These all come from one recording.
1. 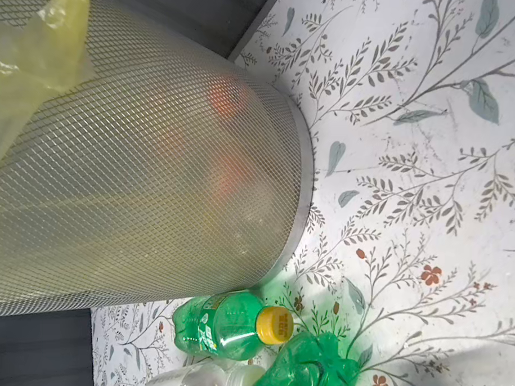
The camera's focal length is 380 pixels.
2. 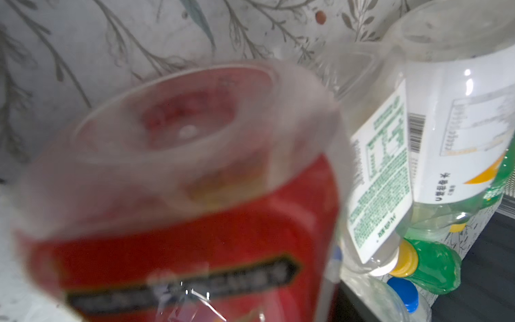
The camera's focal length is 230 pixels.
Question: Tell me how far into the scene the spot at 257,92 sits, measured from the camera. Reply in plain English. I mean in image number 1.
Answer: The distance between the lens and the spot at 257,92 is 34.3 cm.

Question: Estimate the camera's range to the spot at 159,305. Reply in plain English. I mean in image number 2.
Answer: Looking through the camera, the spot at 159,305 is about 6.1 cm away.

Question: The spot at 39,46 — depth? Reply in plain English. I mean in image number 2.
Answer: The image puts the spot at 39,46 at a depth of 6.4 cm.

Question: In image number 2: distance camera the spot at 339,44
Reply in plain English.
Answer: The camera sees the spot at 339,44 at a depth of 13.5 cm.

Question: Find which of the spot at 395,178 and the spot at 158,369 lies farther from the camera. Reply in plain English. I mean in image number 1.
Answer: When the spot at 395,178 and the spot at 158,369 are compared by camera distance, the farther is the spot at 158,369.

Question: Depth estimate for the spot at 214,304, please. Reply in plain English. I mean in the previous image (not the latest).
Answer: The distance between the lens and the spot at 214,304 is 36.7 cm.

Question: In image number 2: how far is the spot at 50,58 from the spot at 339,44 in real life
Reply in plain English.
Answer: The spot at 339,44 and the spot at 50,58 sit about 13.3 cm from each other.

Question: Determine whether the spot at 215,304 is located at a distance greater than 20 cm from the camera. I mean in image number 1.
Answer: Yes.

